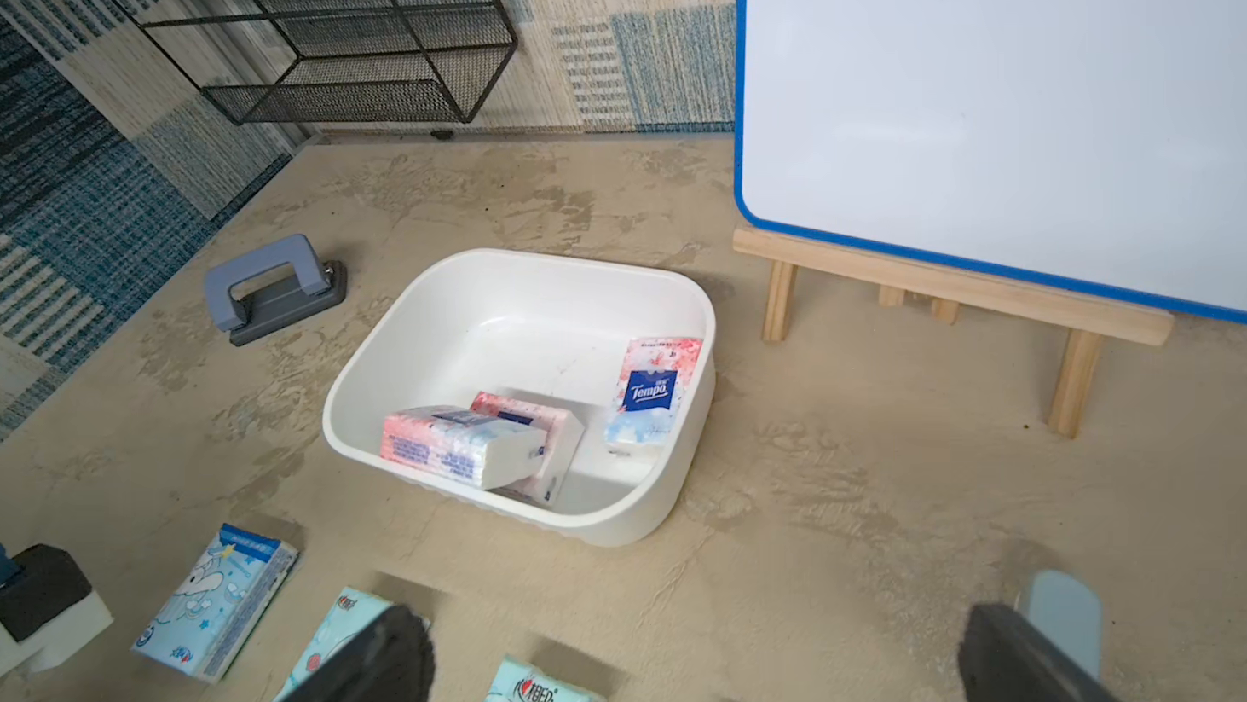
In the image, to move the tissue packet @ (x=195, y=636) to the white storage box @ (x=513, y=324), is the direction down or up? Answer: up
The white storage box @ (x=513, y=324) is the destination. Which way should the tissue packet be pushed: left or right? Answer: right
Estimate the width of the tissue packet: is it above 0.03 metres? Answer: yes
